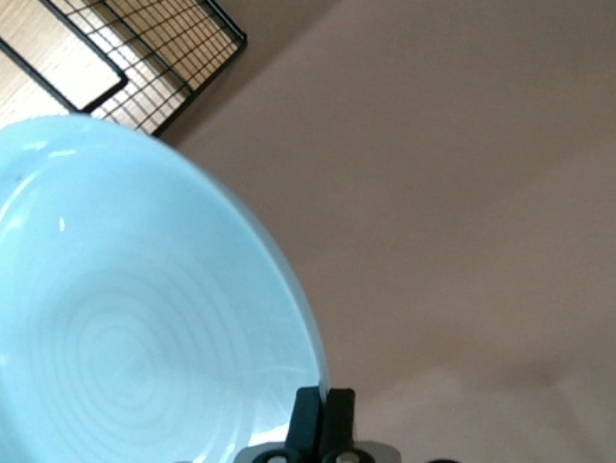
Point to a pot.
No pot visible.
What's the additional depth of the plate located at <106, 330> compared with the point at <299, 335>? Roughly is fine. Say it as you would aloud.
Four centimetres.
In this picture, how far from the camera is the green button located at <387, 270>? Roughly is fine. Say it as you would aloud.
Can't see any green button.
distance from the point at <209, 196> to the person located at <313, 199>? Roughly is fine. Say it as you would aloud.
Not in the image.
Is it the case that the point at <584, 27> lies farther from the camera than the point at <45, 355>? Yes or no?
Yes.
